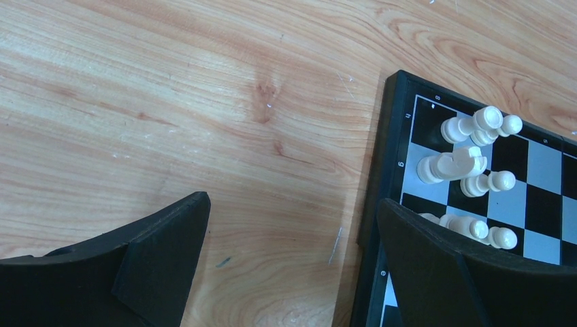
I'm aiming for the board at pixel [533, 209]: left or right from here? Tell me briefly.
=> I'm going with right.
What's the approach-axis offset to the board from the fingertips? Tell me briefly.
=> Roughly 0.025m ahead of the tips.
